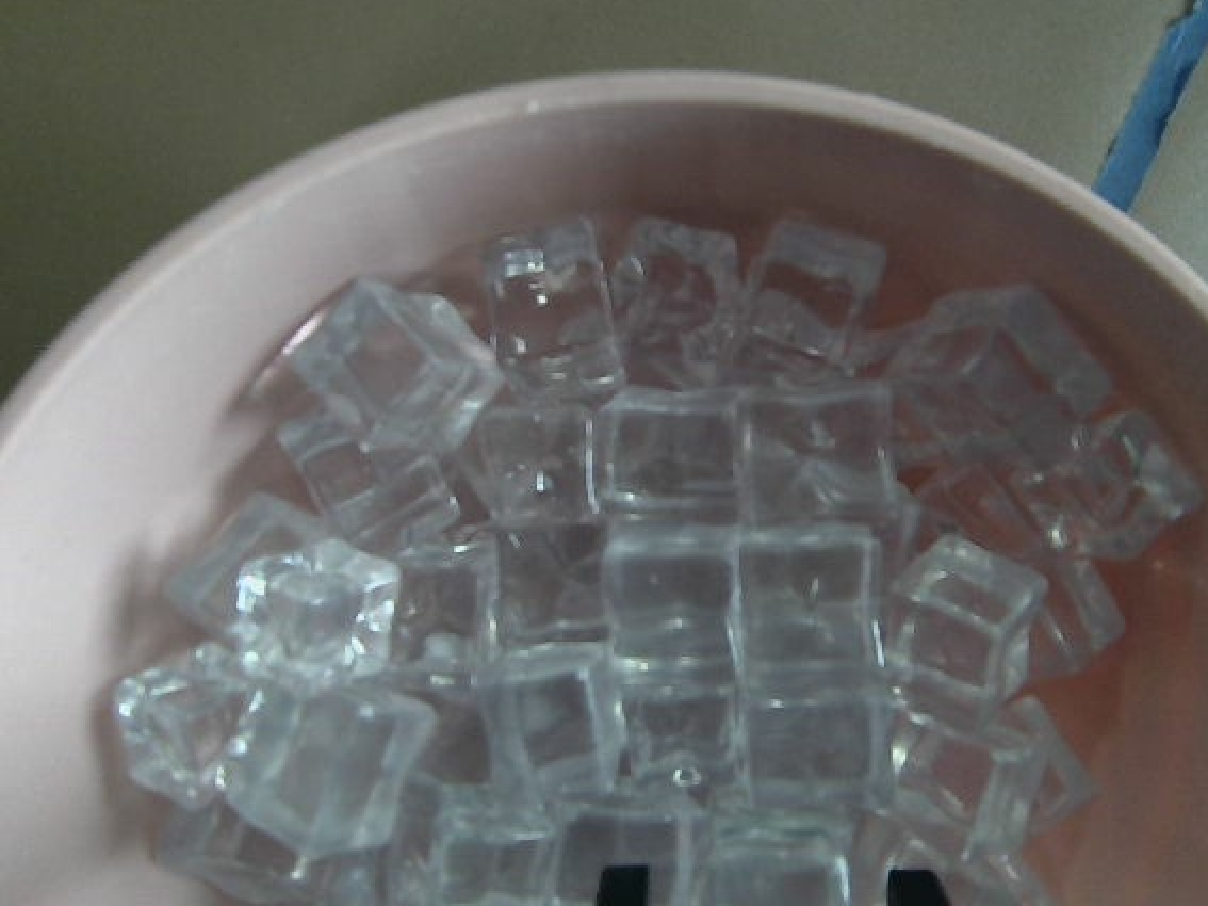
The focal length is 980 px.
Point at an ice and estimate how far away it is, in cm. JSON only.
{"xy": [395, 361], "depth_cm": 15.9}
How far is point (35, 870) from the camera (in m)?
0.145
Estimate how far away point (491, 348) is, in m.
0.165
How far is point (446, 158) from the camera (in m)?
0.123
